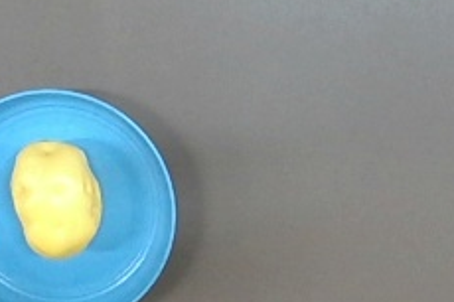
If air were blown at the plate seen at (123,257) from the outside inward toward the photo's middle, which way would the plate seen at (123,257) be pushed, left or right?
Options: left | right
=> right
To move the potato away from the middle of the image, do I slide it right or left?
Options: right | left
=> left
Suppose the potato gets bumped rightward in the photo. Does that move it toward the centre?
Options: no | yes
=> yes
